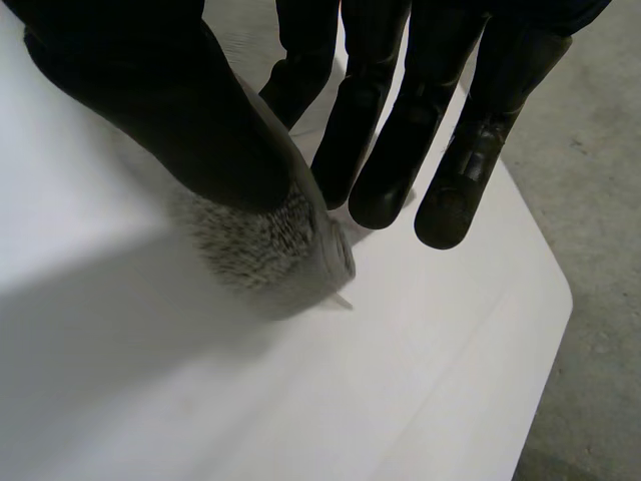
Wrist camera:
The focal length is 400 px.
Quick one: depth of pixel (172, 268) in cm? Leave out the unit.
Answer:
23.5
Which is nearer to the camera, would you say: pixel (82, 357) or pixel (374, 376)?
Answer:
pixel (82, 357)
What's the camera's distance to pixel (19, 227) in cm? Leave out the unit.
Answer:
19.9
